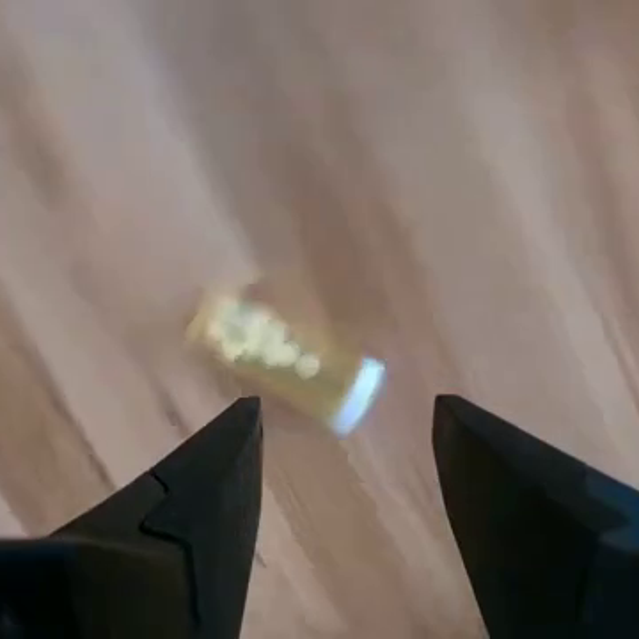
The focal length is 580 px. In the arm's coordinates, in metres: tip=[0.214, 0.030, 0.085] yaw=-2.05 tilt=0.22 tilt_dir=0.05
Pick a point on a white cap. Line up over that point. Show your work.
White cap: pixel (371, 373)
Where the gripper would land: (363, 326)
Gap right in the image ~ 0.003 m
Gap up in the image ~ -0.018 m
Image right, in the arm's axes = (cos(yaw), sin(yaw)) = (cos(-2.05), sin(-2.05)) = (-0.461, -0.887)
Image up, in the arm's axes = (-sin(yaw), cos(yaw)) = (0.887, -0.461)
Move = gap right * image right + gap up * image up = 0.003 * (-0.461, -0.887) + (-0.018) * (0.887, -0.461) = (-0.017, 0.006) m
Goal = tip + move = (0.214, 0.030) + (-0.017, 0.006) = (0.197, 0.036) m
Distance to move = sqrt((-0.017)**2 + 0.006**2) = 0.018 m
Already lined up (within 0.02 m)? 0.018 < 0.02, so yes
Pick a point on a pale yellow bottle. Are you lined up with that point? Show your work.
Pale yellow bottle: pixel (297, 362)
Where the gripper would land: (363, 326)
Gap right in the image ~ -0.024 m
Gap up in the image ~ -0.014 m
Image right, in the arm's axes = (cos(yaw), sin(yaw)) = (cos(-2.05), sin(-2.05)) = (-0.461, -0.887)
Image up, in the arm's axes = (-sin(yaw), cos(yaw)) = (0.887, -0.461)
Move = gap right * image right + gap up * image up = -0.024 * (-0.461, -0.887) + (-0.014) * (0.887, -0.461) = (-0.001, 0.028) m
Goal = tip + move = (0.214, 0.030) + (-0.001, 0.028) = (0.213, 0.058) m
Distance to move = sqrt((-0.001)**2 + 0.028**2) = 0.028 m
Lined up (within 0.02 m)? 0.028 >= 0.02, so no
